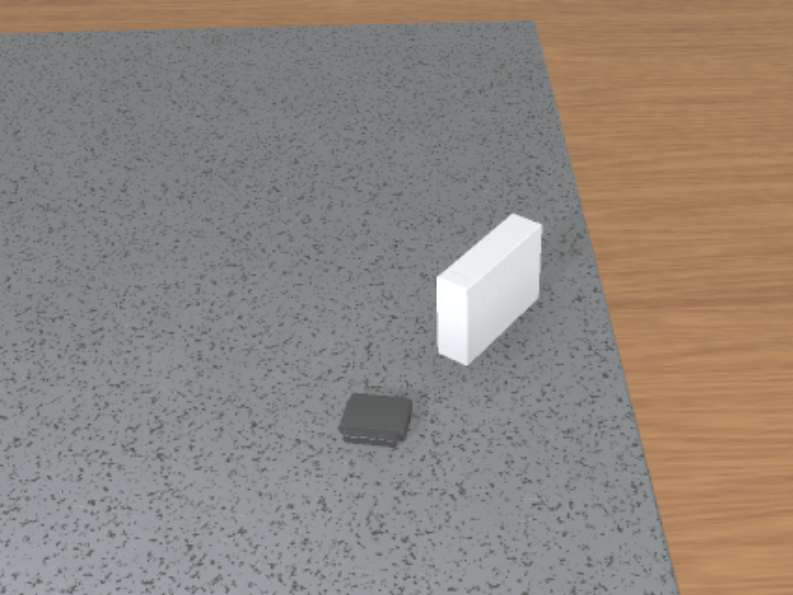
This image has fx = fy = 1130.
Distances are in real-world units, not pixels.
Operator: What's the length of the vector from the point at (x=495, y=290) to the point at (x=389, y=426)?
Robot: About 4.4 in
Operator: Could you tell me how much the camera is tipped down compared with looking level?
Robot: About 38 deg
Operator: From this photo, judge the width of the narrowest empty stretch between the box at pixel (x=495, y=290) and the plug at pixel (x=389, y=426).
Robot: About 1.9 in
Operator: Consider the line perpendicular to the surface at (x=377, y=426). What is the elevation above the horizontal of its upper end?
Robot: About 84 deg
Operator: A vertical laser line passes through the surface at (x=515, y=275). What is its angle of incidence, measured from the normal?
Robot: About 90 deg
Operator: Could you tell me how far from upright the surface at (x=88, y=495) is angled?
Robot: About 90 deg
